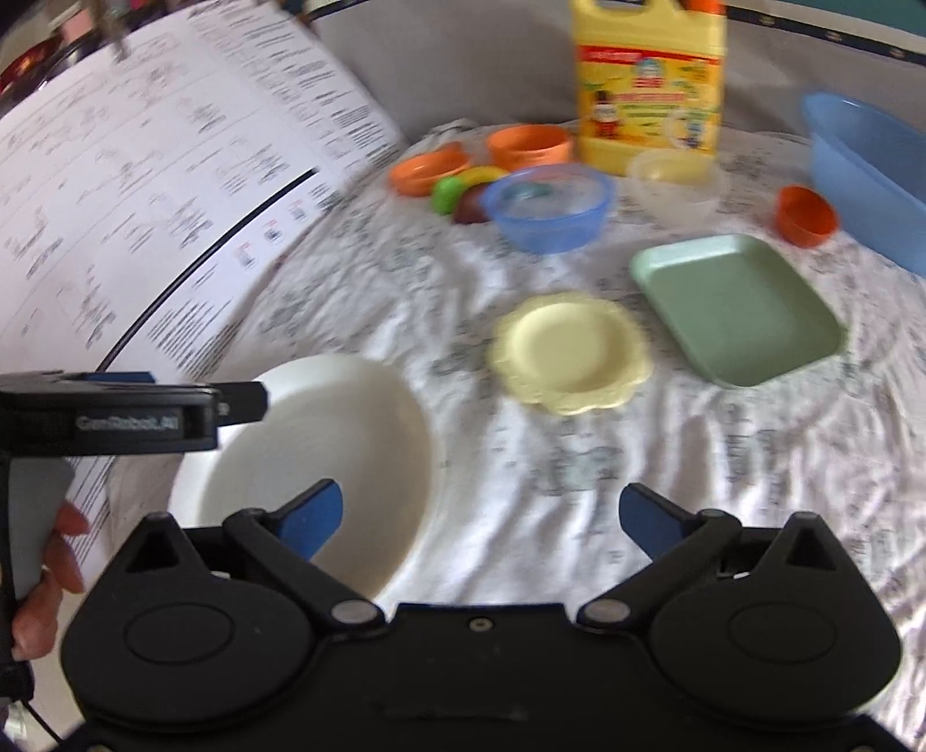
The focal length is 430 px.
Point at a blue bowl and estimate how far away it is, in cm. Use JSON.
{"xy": [550, 206], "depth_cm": 37.3}
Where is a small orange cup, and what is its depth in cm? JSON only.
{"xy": [805, 214], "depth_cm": 29.9}
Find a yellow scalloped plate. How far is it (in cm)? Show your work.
Location: (570, 353)
Edge pixels: (490, 368), (646, 338)
Size in the image = sqrt((646 - 490)**2 + (368 - 338)**2) = 159 px
True size ~ 10.2 cm
Depth = focal length * true size / size in the image = 430 * 10.2 / 159 = 27.6 cm
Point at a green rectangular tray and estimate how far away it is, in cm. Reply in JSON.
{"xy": [735, 307], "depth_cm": 27.2}
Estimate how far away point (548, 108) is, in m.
0.518
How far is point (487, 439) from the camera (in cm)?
23.8
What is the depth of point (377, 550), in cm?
20.0
